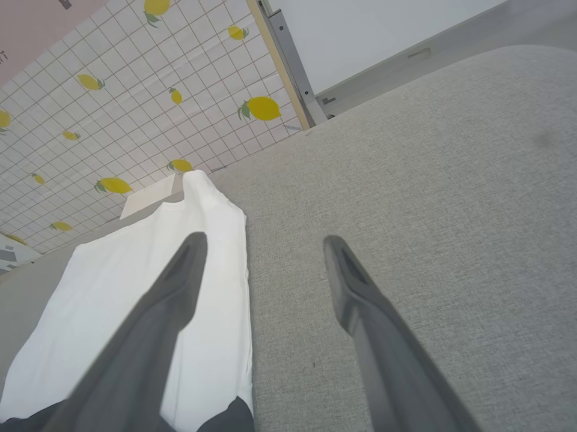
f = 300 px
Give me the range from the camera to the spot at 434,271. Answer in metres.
I'd say 0.226 metres.

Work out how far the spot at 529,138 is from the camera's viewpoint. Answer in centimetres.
I'd say 27.1 centimetres.

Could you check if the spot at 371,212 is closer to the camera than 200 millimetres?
no

